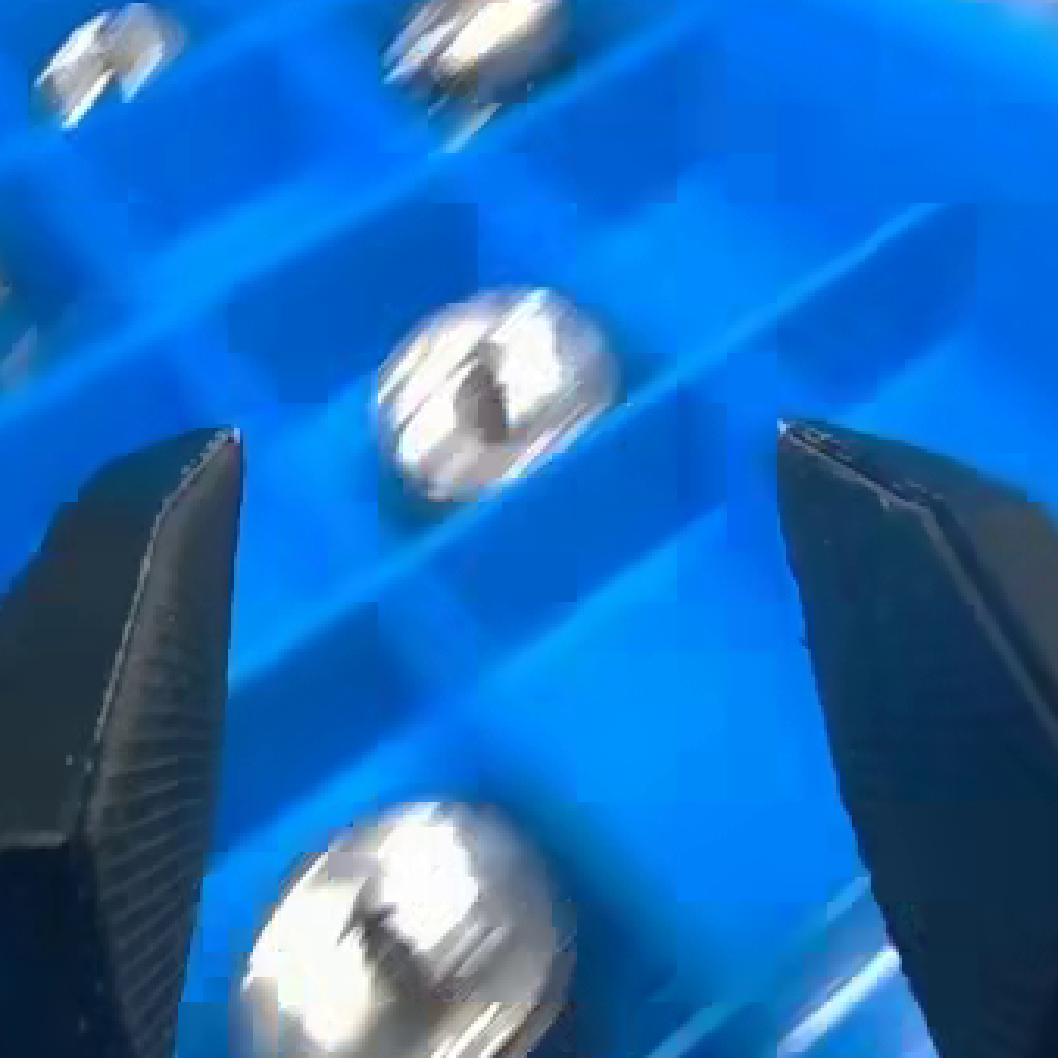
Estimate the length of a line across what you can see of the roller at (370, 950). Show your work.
True size ≈ 3.3 cm
Endpoints: (251, 950), (572, 950)
Apparent size = 572 − 251 = 321 px
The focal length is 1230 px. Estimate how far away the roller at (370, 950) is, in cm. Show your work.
Distance from the camera = focal length × true size / apparent size = 1230 × 3.3 / 321 = 12.6 cm
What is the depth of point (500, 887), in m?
0.128
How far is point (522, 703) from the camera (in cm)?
15.9
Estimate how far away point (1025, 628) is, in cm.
6.8
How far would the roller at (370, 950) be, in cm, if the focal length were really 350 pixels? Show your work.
Distance from the camera = focal length × true size / apparent size = 350 × 3.3 / 321 = 3.6 cm
